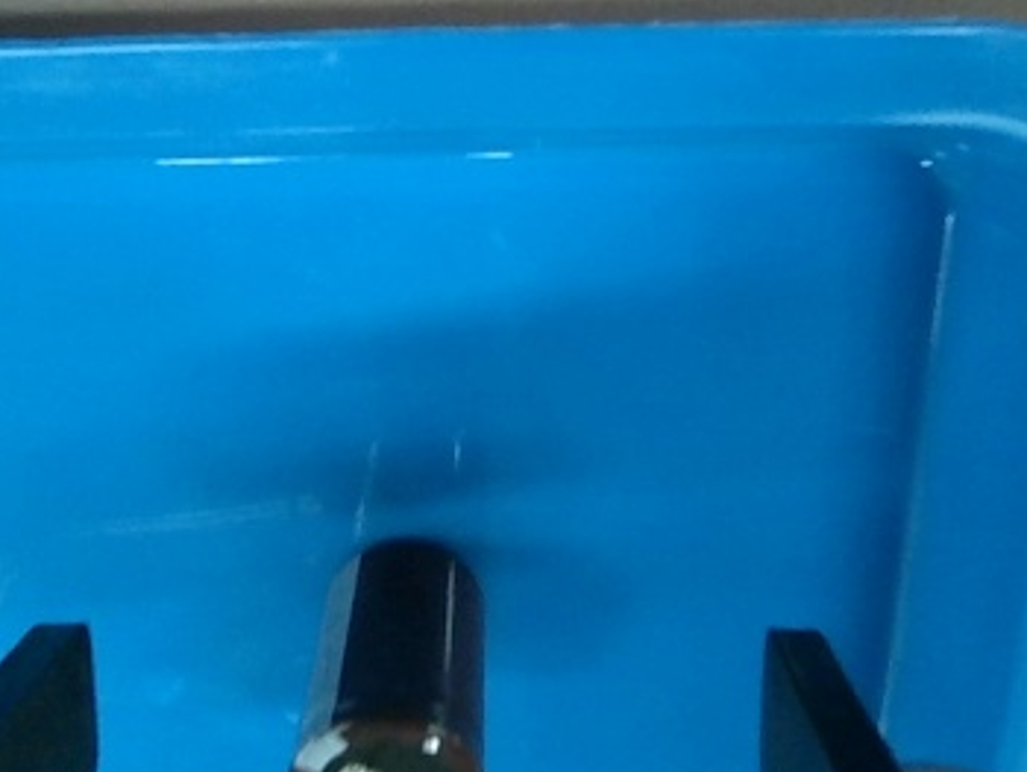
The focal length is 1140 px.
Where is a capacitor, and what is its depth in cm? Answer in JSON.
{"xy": [403, 703], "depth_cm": 17.5}
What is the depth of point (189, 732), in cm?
22.9
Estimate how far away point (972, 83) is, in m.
0.153
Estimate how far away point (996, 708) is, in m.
0.197
